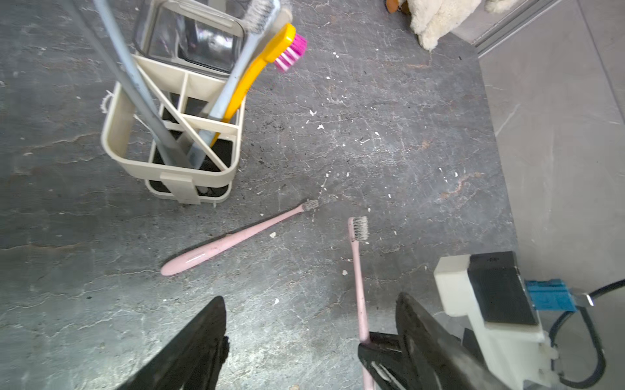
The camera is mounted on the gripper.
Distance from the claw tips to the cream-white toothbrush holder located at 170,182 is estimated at 135 mm.
